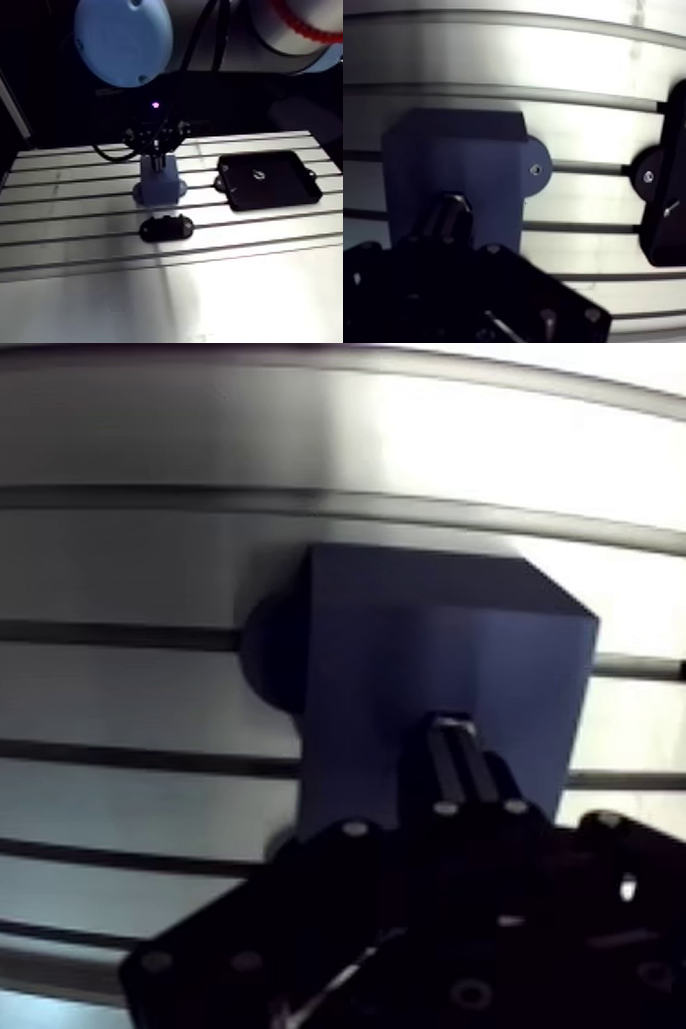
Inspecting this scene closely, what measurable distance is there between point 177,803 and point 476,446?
6.86 inches

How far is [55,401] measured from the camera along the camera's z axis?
0.682 feet

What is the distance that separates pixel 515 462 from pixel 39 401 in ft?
0.53

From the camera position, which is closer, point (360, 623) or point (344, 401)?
point (360, 623)

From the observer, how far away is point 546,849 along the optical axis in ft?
0.39

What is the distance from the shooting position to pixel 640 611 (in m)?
0.24

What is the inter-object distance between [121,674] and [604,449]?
0.19m

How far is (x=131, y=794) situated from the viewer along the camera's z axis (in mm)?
268

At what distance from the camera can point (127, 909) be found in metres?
0.29

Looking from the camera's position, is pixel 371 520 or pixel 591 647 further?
pixel 371 520

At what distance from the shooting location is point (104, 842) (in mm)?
276

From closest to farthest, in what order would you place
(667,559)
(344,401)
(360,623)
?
1. (360,623)
2. (344,401)
3. (667,559)

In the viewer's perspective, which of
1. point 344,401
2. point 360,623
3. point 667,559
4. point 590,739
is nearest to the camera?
point 360,623

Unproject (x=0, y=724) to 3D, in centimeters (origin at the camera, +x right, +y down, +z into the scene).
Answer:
(-13.5, 1.5, 25.3)

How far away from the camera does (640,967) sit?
0.08 metres

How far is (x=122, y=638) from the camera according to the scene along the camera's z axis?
0.810ft

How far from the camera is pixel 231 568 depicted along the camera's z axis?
9.20 inches

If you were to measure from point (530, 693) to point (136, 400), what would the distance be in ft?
0.51

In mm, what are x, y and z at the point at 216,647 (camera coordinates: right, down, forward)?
(-45, -14, 248)

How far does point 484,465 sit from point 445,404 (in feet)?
0.08

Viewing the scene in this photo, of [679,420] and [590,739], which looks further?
[590,739]

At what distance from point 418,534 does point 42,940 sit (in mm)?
252

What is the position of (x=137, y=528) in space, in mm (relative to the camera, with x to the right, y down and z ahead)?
(-69, -54, 227)
